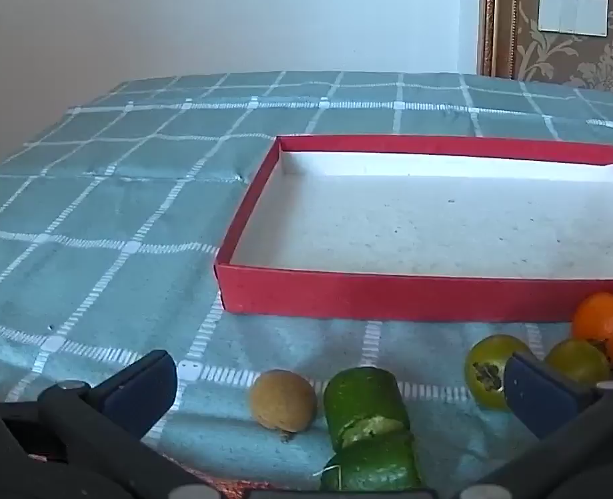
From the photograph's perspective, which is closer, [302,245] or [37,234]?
[302,245]

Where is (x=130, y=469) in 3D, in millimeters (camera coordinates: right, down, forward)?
(-28, 35, 70)

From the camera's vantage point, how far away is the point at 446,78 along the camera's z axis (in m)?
0.669

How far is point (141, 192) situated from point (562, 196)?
1.159 ft

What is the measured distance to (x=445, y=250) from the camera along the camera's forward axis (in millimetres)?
314

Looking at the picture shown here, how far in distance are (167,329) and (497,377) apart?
17.5cm

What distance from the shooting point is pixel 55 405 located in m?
0.086

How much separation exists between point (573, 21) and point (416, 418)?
3.076 feet

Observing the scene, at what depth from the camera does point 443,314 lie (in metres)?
0.256

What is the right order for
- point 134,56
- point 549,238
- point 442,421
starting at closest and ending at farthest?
point 442,421 → point 549,238 → point 134,56

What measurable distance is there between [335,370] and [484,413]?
75 mm

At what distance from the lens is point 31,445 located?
86 mm

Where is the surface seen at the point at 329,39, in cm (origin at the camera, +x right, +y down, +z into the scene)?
(4.1, -40.1, 89.4)

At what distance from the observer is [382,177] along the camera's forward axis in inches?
15.74

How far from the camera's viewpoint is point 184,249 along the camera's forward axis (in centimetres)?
33.6

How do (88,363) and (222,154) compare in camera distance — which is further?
(222,154)

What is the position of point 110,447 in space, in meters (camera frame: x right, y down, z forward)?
(-0.034, 0.034, 0.075)

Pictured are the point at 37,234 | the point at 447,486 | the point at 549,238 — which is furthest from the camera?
the point at 37,234

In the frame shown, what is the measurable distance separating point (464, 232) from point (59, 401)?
0.291 meters

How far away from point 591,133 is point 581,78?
0.520 metres

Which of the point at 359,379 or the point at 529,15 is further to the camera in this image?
the point at 529,15

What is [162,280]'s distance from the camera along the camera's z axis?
0.307 metres

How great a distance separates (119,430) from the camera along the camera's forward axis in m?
0.082
